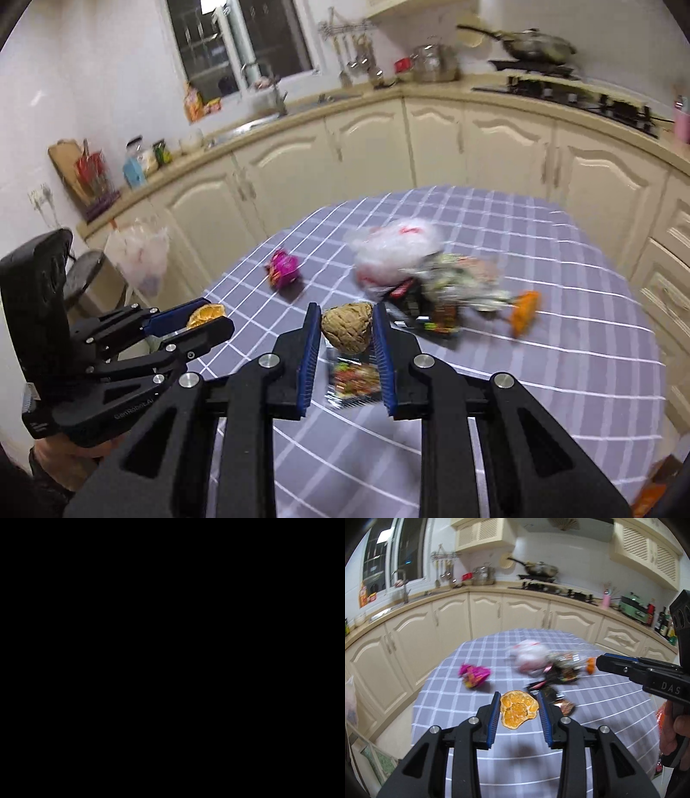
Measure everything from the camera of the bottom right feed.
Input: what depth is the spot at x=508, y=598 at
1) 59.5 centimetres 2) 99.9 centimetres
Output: 2
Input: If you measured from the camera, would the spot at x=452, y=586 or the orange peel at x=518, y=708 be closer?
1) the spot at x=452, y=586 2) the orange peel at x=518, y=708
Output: 2
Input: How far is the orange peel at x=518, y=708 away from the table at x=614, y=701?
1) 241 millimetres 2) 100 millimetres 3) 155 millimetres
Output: 1
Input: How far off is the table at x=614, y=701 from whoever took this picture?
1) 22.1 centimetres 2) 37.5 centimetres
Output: 1
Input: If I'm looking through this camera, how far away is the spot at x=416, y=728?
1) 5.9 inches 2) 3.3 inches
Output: 1
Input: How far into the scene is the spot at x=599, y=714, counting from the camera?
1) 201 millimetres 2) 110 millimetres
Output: 1
